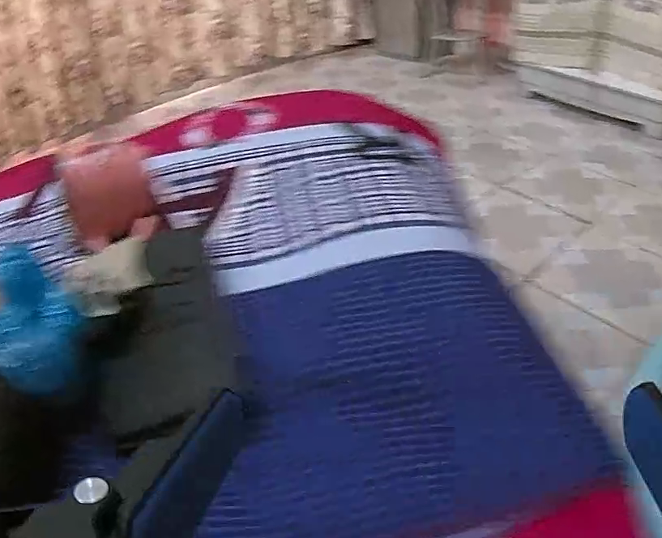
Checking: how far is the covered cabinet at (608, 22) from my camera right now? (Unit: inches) 57.7 inches.
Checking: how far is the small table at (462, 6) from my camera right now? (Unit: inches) 91.3 inches.
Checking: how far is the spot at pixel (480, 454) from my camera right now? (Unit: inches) 7.8 inches.
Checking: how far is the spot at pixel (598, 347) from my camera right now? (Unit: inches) 33.4 inches.
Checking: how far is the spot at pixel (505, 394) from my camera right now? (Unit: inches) 8.8 inches.
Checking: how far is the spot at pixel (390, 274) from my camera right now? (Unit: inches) 11.5 inches.
